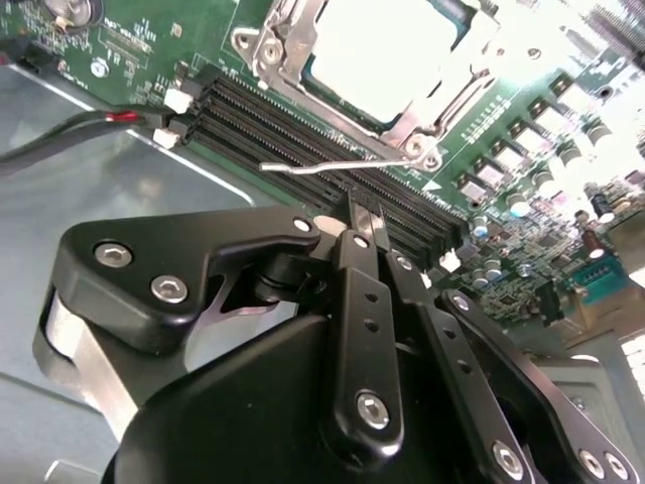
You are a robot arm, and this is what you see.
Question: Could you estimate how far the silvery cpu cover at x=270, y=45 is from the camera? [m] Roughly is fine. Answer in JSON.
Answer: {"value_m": 0.15}

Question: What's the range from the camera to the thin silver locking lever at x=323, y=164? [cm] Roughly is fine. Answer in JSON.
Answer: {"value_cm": 19}

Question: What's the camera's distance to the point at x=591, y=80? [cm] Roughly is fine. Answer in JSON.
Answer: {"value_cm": 14}

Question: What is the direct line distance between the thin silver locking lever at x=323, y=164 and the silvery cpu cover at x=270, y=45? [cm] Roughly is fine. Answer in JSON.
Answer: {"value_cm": 6}

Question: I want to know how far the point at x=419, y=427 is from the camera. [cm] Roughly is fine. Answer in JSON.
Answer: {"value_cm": 8}

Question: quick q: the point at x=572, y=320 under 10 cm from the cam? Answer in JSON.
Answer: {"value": false}

